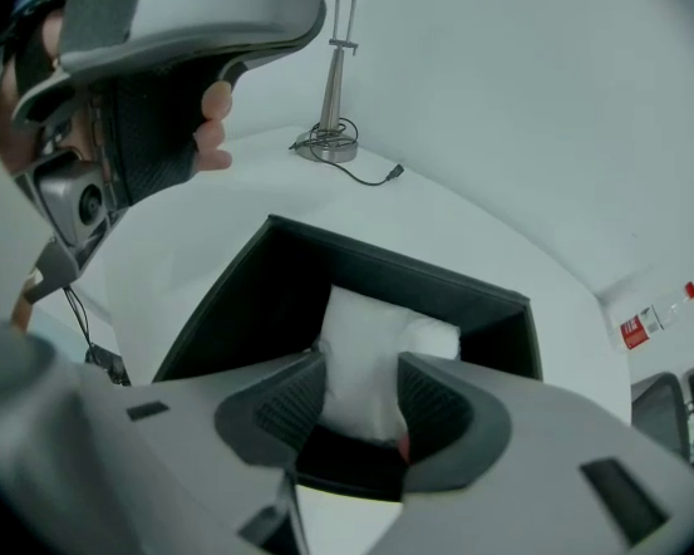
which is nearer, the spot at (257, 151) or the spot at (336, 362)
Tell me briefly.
The spot at (336, 362) is nearer.

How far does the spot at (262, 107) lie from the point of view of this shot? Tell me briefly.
Roughly 423 millimeters from the viewpoint.

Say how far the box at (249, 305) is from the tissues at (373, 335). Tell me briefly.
That's roughly 83 millimeters.

